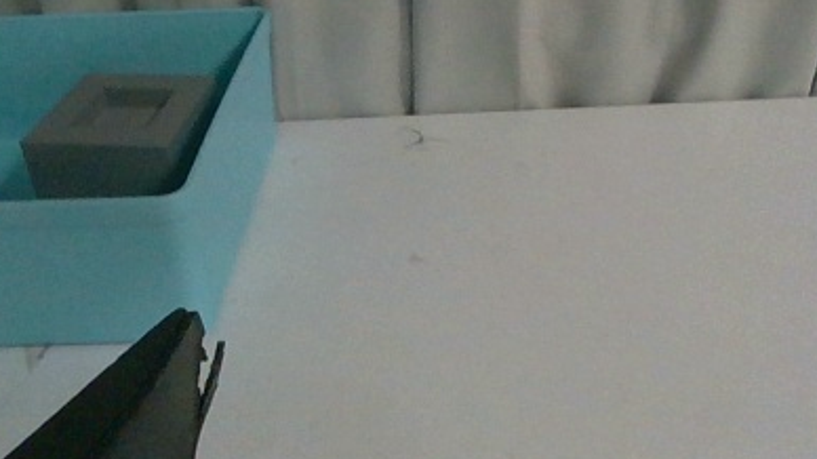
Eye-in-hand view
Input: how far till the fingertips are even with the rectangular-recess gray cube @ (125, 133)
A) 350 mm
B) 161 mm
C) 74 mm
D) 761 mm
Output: A)
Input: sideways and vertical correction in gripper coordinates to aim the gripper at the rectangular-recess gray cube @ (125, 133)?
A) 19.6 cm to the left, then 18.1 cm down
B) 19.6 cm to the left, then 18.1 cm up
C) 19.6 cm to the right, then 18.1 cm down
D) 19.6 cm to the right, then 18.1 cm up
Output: A)
